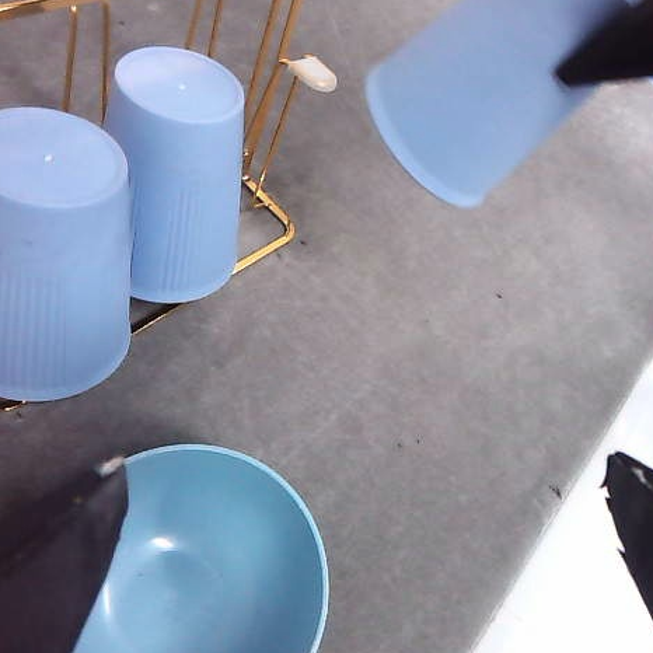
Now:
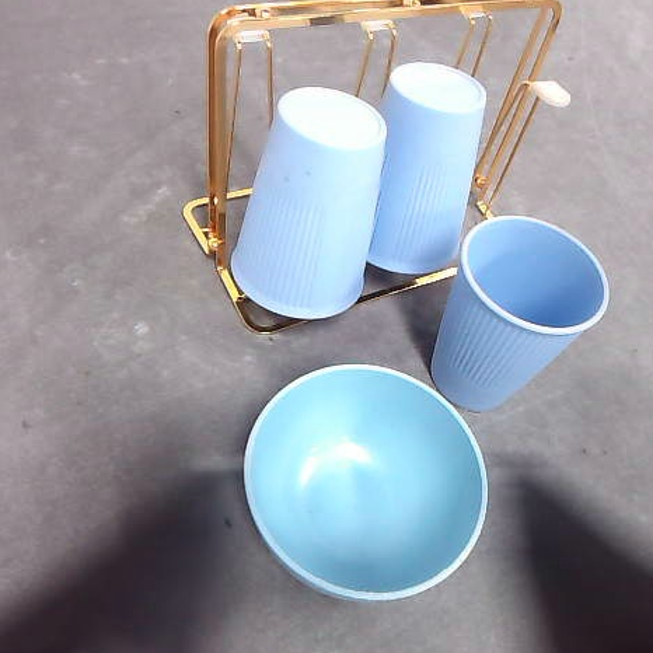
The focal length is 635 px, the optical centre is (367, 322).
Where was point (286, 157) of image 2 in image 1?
out of view
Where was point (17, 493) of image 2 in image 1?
out of view
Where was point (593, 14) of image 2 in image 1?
out of view
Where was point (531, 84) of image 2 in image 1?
[289, 63]
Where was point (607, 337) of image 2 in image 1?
[400, 312]
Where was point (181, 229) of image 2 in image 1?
out of view
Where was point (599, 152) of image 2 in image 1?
[356, 95]
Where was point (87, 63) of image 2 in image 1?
out of view
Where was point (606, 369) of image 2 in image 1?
[404, 348]
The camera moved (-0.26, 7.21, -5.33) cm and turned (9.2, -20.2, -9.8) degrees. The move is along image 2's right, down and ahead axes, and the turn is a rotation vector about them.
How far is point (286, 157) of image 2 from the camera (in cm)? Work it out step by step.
In image 1: out of view, so can't triangulate
Depth by eye ≈ 31.7 cm
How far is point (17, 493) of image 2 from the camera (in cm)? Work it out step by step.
In image 1: out of view, so can't triangulate
Depth by eye ≈ 32.5 cm
